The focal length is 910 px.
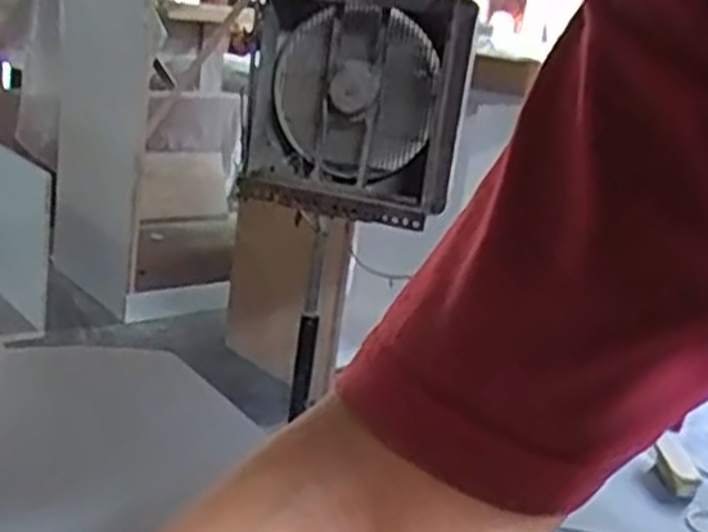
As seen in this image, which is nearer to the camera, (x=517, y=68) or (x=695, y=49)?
(x=695, y=49)

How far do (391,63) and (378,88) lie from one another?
1.86 inches

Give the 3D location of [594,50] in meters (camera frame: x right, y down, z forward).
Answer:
(0.065, -0.059, 0.250)

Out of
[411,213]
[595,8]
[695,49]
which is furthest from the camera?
[411,213]

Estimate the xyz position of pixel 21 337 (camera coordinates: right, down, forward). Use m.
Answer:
(-0.969, 0.208, 2.606)

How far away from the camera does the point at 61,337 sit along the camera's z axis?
2513 millimetres

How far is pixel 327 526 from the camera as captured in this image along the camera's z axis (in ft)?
0.81

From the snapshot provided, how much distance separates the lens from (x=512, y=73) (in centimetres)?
281.3

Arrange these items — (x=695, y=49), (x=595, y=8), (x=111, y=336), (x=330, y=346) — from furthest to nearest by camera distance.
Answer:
(x=111, y=336) > (x=330, y=346) > (x=595, y=8) > (x=695, y=49)

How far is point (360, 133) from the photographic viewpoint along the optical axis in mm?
1622

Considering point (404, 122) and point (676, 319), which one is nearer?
point (676, 319)

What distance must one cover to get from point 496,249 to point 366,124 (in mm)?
1390

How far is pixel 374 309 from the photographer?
246.4cm

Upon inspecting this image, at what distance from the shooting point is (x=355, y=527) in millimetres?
248

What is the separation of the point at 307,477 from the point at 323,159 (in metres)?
1.41

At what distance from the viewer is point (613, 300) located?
234mm

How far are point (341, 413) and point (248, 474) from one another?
3.2cm

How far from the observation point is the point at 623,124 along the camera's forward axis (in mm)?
236

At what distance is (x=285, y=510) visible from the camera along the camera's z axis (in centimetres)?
24.8

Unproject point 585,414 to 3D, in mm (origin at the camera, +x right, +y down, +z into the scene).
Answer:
(59, 38, 235)

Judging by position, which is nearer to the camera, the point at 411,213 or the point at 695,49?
the point at 695,49

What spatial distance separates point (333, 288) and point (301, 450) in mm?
2055

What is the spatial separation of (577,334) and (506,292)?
2.1cm
